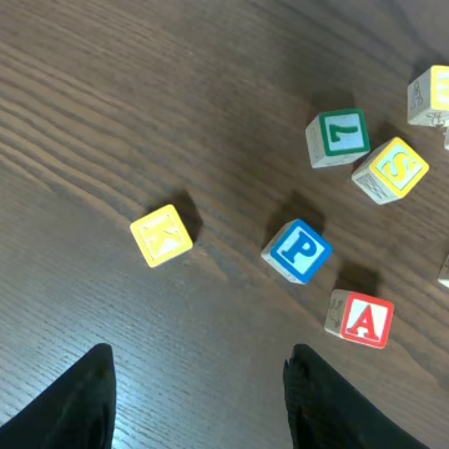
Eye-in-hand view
What advance is still needed to bring the fingertips level with the blue-lettered cube seen at 298,251?
Answer:
148 mm
Which way should I jog the tool to line it up with the yellow cube seen at 160,232, left or right?
Answer:
left
fingertips to the yellow cube seen at 160,232, forward component along the tool axis only?
Answer:
151 mm
distance left right from fingers to the blue-lettered cube seen at 298,251?
Answer:
63 mm right
